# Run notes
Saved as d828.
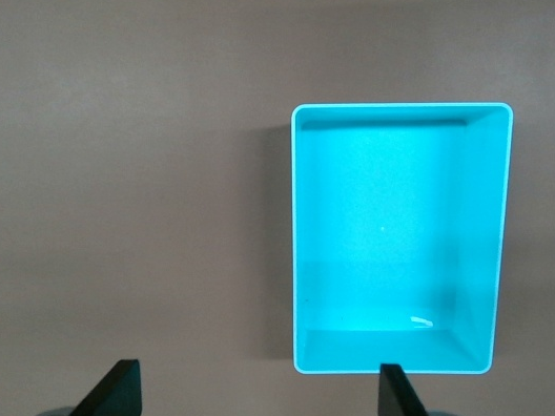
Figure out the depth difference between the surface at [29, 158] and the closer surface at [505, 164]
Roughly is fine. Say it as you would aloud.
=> Fourteen centimetres.
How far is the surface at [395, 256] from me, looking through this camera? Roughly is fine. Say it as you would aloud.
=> Fifty-five centimetres.
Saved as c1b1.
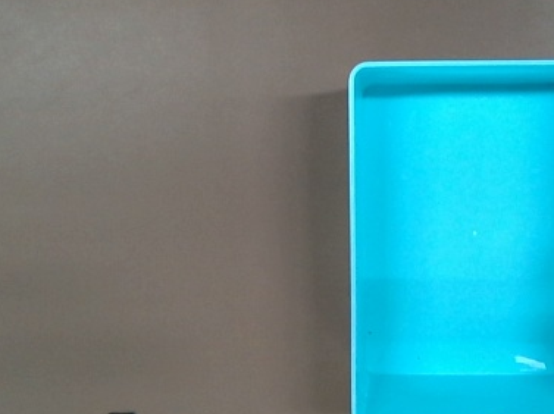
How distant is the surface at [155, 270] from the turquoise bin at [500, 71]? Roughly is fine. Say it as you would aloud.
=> Thirty-eight centimetres.
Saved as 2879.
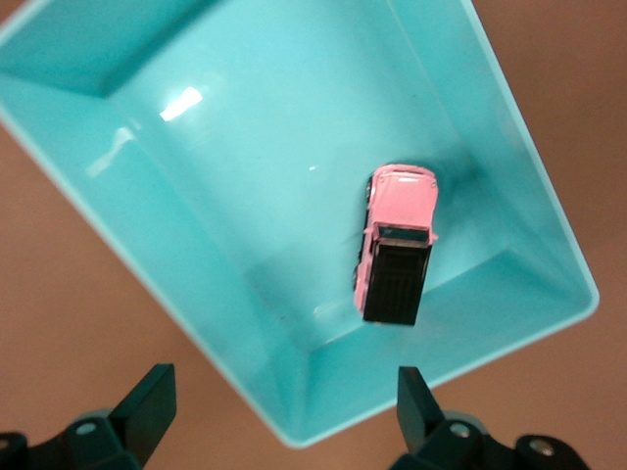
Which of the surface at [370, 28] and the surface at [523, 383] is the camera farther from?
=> The surface at [523, 383].
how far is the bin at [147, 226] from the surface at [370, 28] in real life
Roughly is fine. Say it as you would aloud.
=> Twenty-one centimetres.
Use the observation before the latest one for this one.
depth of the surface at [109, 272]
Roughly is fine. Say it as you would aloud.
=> Sixty-one centimetres.
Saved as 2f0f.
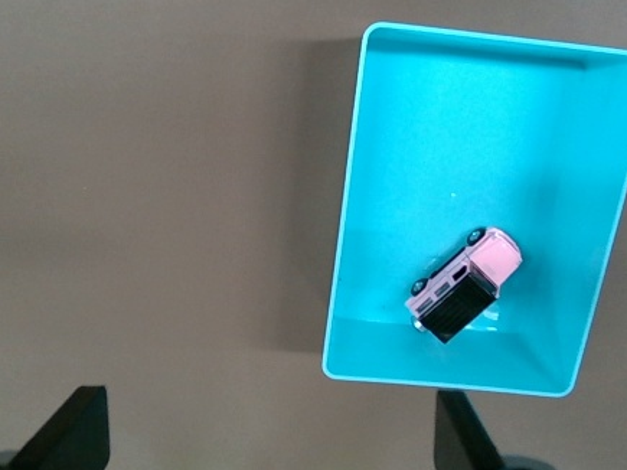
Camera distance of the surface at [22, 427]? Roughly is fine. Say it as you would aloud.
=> Sixty-five centimetres.
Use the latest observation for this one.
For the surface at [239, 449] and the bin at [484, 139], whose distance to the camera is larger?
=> The surface at [239, 449].
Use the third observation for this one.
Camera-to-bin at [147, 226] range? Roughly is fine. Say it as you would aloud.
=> Twenty-six centimetres.
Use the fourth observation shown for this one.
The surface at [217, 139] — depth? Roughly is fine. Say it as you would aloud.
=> Fifty-five centimetres.
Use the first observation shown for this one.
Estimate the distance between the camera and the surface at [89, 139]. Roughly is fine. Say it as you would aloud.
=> Fifty-six centimetres.
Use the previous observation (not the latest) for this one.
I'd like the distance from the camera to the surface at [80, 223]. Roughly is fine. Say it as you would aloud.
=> Thirty-four centimetres.
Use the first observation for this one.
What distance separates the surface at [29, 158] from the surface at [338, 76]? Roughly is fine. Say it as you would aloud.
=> Forty-four centimetres.
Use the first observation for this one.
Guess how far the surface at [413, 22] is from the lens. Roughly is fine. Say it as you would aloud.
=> Fifty-two centimetres.
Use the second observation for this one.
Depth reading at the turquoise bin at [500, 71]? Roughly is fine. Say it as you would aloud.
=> Forty-four centimetres.
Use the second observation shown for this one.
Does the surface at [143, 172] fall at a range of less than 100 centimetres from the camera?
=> Yep.
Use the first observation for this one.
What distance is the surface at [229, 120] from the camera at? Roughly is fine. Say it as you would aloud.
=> Fifty-five centimetres.
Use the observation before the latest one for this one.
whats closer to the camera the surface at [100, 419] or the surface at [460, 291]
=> The surface at [100, 419].
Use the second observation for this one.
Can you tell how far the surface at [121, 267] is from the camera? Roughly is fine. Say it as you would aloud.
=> Sixty centimetres.
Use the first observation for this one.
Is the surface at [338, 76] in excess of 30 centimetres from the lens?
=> Yep.
